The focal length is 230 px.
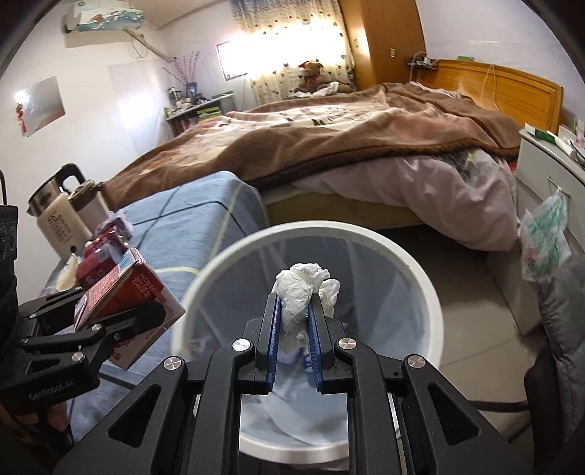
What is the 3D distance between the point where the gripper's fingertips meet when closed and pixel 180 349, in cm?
11.8

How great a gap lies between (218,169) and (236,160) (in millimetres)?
53

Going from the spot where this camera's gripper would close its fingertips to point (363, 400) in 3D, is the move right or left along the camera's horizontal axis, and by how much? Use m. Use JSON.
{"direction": "right", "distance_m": 0.019}

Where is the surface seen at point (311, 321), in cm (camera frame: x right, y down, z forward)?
(0.9, 3.4, 9.7)

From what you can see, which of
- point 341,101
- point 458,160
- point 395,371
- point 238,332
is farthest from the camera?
point 341,101

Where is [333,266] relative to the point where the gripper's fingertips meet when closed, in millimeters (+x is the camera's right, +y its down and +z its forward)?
(51, -12, 144)

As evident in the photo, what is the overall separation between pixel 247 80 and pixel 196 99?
63.7 centimetres

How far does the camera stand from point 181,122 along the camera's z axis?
211.4 cm

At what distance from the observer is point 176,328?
0.598 feet

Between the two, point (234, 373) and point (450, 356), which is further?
point (450, 356)

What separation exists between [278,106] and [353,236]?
5.438 feet

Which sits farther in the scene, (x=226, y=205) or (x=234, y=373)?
(x=226, y=205)

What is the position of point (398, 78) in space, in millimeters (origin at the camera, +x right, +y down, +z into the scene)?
(901, -1403, 1330)

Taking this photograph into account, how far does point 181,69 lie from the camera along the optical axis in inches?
72.58

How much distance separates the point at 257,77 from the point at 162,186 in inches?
87.71

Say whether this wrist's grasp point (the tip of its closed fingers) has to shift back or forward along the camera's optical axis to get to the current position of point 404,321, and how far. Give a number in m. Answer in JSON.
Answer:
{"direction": "forward", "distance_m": 0.063}

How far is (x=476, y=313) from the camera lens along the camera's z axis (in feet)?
1.821

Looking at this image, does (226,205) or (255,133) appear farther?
(255,133)

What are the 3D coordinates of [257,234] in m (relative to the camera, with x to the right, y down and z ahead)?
(-0.038, -0.013, 0.260)

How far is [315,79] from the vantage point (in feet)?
6.389

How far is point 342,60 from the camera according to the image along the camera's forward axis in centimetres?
179.5

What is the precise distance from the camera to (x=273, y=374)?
72 mm

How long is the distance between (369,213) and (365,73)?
1901mm

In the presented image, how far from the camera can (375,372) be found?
61 millimetres

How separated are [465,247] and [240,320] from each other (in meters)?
0.965

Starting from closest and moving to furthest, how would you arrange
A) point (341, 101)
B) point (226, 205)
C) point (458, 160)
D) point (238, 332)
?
point (238, 332), point (226, 205), point (458, 160), point (341, 101)

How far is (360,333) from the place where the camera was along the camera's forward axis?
271 millimetres
